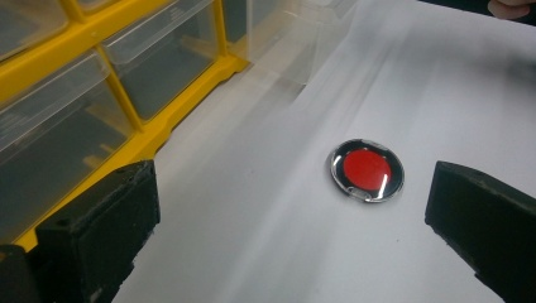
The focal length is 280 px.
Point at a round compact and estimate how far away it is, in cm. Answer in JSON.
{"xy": [367, 171], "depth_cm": 23.4}
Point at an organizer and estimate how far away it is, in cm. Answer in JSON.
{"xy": [66, 129], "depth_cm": 17.9}
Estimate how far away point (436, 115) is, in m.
0.284
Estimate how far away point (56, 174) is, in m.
0.186
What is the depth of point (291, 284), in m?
0.191
